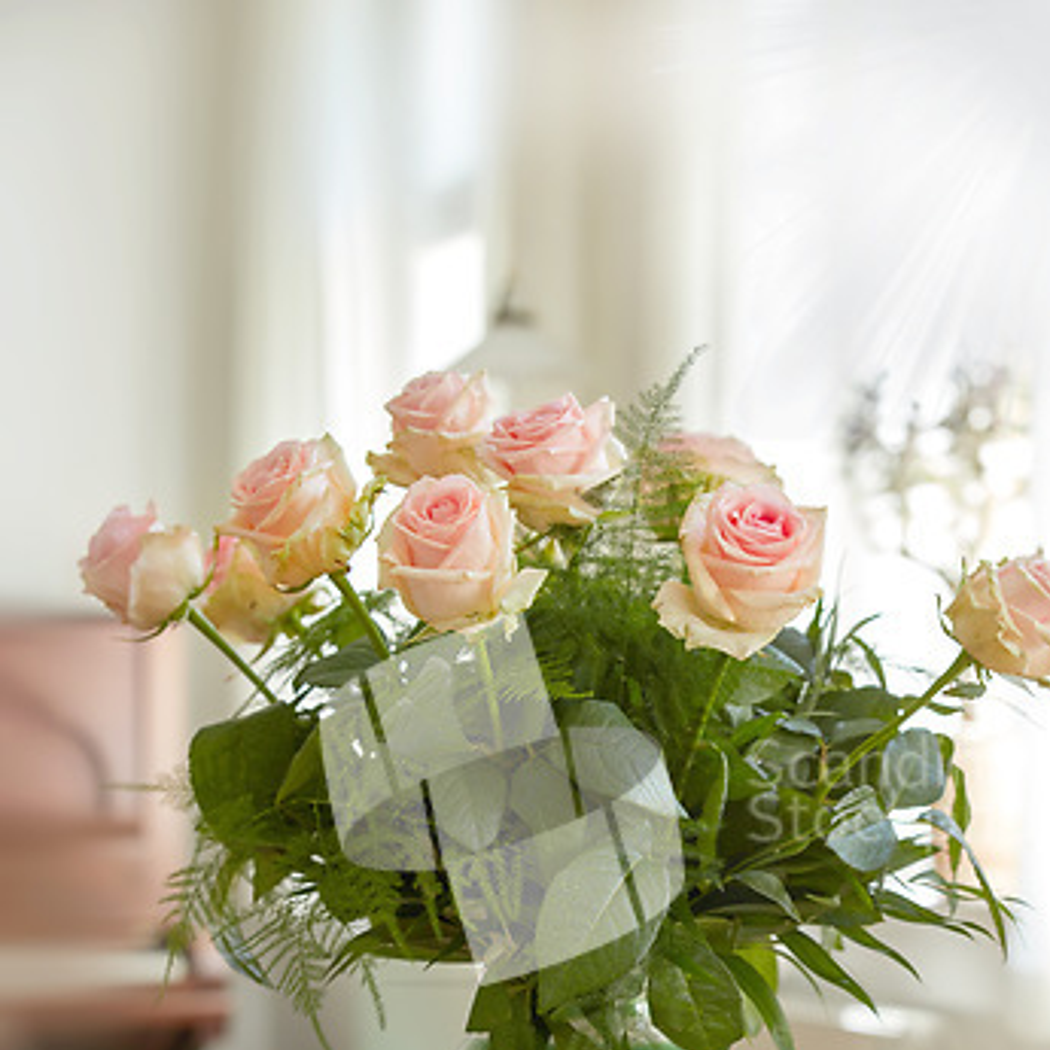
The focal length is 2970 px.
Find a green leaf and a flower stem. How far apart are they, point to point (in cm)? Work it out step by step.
Green leaf: at (598, 923), depth ~ 115.8 cm
Flower stem: at (902, 719), depth ~ 120.8 cm
Difference across the image ~ 14.6 cm
Depth difference = 120.8 - 115.8 = 5.0 cm
Total distance = sqrt(difference across the image**2 + depth difference**2) = sqrt(14.6**2 + 5.0**2) = 15.4 cm
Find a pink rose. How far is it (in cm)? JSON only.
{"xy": [744, 570], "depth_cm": 113.4}
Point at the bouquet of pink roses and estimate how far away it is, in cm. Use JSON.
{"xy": [567, 725], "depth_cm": 117.2}
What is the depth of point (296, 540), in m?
1.172
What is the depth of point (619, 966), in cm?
116.1
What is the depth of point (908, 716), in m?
1.210
